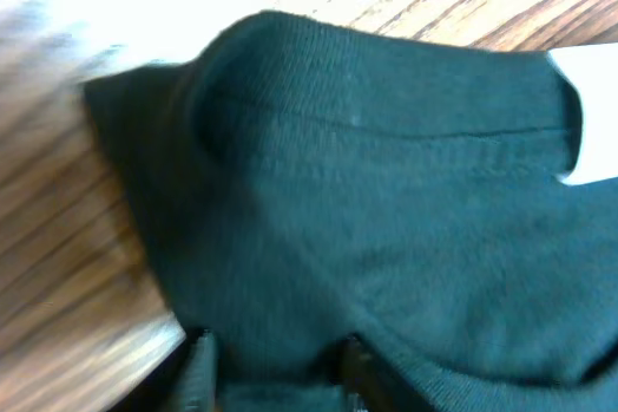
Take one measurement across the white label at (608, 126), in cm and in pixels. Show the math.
Actual size ≈ 4.9 cm
Endpoints: (601, 45), (613, 177)
Size in the image = √((613 − 601)² + (177 − 45)²) = 133 px
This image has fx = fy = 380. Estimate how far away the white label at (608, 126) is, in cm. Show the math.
Distance = focal length × actual size / size in the image = 380 × 4.9 / 133 = 14.0 cm
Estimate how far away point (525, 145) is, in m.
0.127
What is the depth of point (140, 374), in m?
0.108
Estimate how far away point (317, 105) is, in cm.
10.0
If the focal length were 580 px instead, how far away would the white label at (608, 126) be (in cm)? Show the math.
Distance = focal length × actual size / size in the image = 580 × 4.9 / 133 = 21.4 cm
